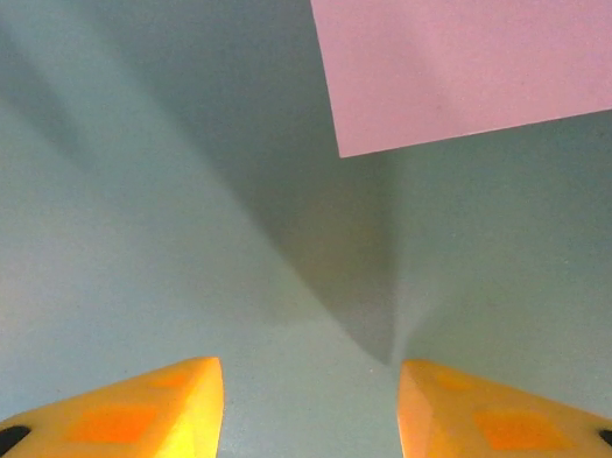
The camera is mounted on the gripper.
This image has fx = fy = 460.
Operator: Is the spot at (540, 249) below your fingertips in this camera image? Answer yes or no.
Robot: No.
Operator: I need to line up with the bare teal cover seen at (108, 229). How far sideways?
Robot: Left by 4.8 centimetres.
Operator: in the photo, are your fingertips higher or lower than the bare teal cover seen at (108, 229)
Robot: Lower.
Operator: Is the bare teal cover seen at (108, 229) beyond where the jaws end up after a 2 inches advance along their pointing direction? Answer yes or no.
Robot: No.
